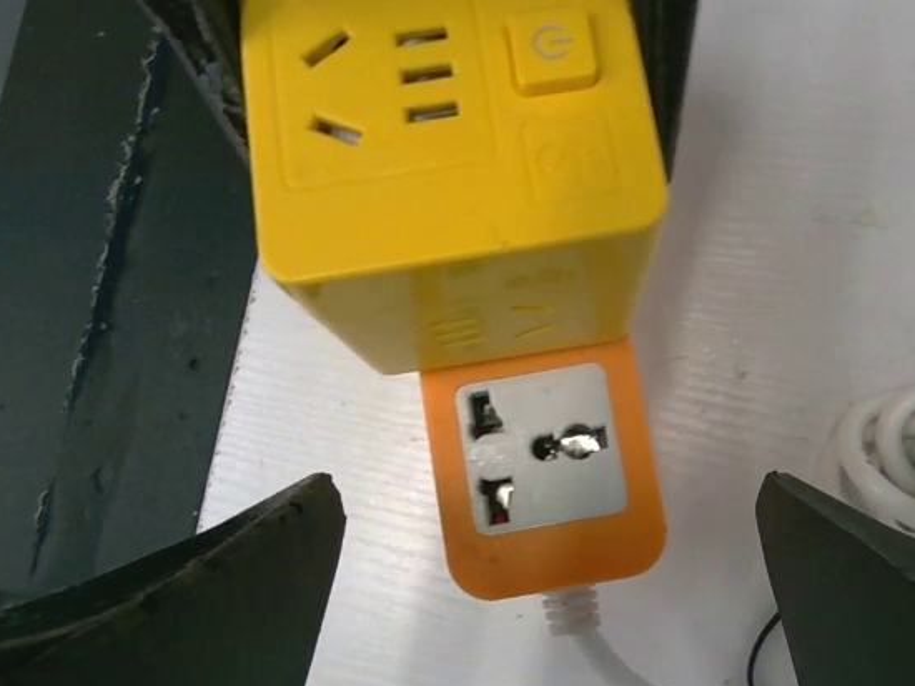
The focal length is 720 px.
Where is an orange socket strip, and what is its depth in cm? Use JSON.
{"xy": [606, 548], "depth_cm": 15.7}
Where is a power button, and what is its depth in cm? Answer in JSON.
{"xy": [553, 40], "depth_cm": 10.6}
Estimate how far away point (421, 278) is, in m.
0.11
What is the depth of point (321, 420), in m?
0.25
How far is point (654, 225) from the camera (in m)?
0.11
